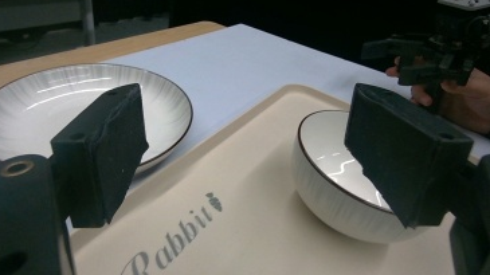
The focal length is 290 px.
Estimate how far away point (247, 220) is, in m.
0.228
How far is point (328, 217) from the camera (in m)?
0.199
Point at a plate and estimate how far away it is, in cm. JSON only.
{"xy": [22, 116], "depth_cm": 27.2}
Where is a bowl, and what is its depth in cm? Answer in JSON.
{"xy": [338, 192], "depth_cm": 18.1}
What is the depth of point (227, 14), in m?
1.176
